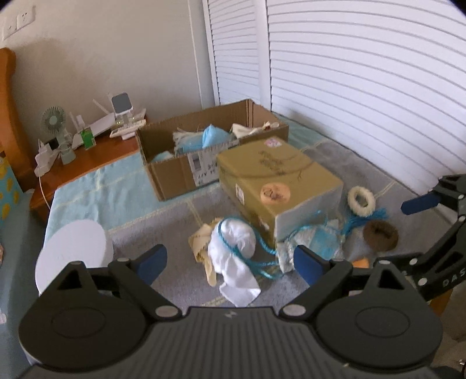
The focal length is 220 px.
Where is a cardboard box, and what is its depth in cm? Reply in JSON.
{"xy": [279, 188], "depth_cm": 21.2}
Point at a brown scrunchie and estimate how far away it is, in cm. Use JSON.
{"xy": [381, 234], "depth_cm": 20.7}
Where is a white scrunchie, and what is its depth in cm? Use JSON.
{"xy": [361, 211], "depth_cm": 23.8}
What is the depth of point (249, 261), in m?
0.199
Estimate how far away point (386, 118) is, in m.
0.282
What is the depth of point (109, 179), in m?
0.371
